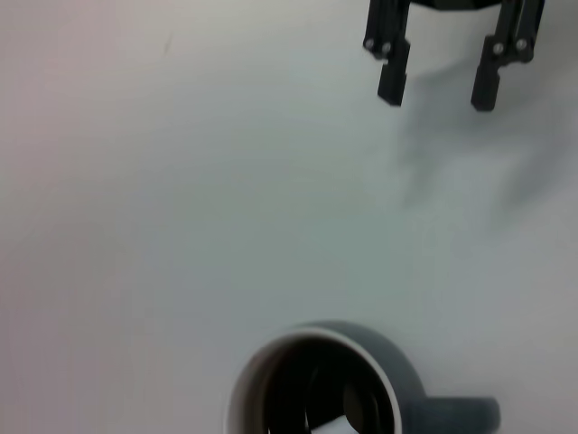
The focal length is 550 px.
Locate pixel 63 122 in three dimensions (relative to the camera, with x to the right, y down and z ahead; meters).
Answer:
(-0.171, -0.076, 0.432)

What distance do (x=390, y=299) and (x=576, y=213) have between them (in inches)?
4.36

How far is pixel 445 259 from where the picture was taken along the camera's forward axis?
31.8cm

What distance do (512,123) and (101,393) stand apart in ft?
1.013

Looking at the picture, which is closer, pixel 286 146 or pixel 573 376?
pixel 573 376

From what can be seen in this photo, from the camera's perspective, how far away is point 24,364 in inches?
15.33

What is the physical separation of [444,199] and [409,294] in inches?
2.37

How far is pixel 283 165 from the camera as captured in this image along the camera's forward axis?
1.197 feet

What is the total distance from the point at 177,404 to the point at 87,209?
0.157 meters

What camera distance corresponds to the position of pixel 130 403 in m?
0.357

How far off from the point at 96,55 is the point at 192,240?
181 mm

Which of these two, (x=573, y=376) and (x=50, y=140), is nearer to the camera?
(x=573, y=376)

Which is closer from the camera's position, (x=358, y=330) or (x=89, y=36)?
(x=358, y=330)

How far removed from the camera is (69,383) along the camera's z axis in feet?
1.229

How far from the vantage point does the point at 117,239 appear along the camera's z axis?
391 mm

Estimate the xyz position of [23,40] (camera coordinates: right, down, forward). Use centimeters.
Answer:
(-21.9, -15.1, 46.8)

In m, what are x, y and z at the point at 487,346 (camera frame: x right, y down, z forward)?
(0.110, 0.069, 0.300)

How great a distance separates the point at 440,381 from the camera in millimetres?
303

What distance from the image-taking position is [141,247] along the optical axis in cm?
38.4

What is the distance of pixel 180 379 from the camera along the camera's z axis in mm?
351

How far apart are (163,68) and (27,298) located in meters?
0.196
